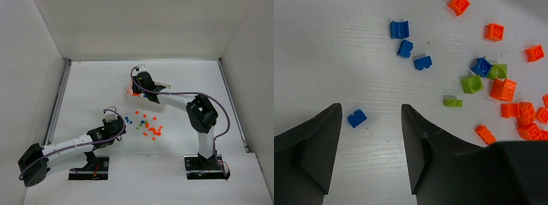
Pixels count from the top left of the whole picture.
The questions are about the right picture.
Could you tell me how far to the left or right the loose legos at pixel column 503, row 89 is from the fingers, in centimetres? 13.6 cm to the right, more or less.
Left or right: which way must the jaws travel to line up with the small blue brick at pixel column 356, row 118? Left.
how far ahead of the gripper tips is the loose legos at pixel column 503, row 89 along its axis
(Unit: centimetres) That'd be 5.3 cm.
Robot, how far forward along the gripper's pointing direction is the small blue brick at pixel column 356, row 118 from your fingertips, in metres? It's 0.014 m.
